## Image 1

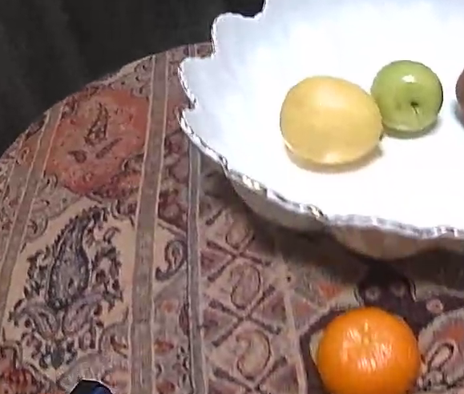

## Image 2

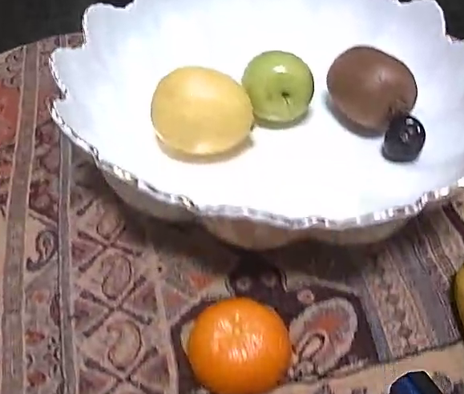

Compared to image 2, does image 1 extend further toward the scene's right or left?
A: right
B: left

B

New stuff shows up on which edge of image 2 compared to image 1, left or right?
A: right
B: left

A

